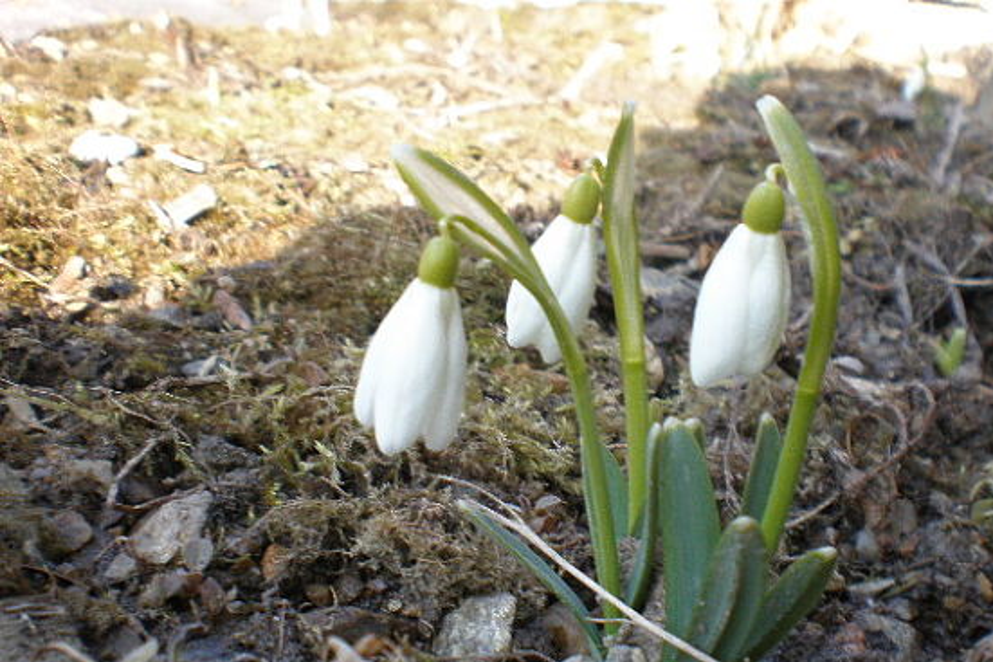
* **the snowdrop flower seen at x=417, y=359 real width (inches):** 0.5
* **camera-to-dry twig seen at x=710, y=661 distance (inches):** 7.6
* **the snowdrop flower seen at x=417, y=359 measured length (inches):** 1.0
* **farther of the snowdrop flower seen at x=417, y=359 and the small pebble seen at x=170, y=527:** small pebble
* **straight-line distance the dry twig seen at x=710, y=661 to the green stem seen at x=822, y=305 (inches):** 1.9
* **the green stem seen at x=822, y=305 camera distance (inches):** 7.2
